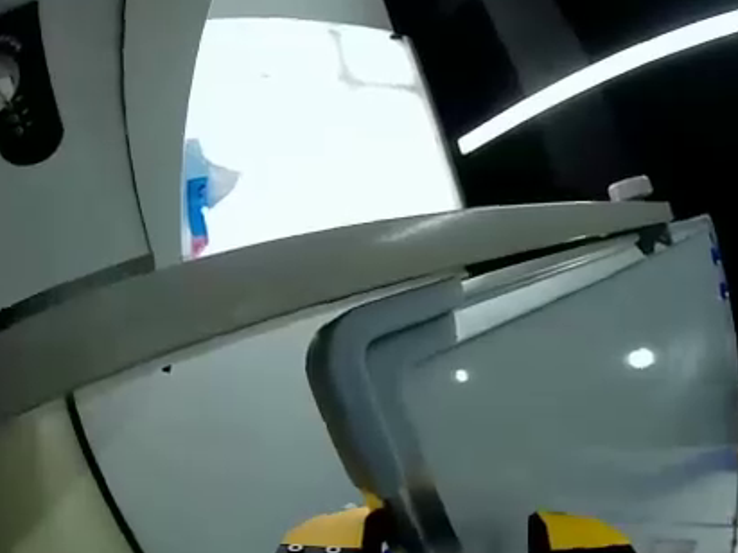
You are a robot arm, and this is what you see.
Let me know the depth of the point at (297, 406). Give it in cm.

157.5 cm

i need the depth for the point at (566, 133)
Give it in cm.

184.7 cm

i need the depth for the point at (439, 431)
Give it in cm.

10.6 cm

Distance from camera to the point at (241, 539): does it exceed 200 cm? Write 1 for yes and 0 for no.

0

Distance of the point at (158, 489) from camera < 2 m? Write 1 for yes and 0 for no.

1

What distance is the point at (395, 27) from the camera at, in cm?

284.4 cm

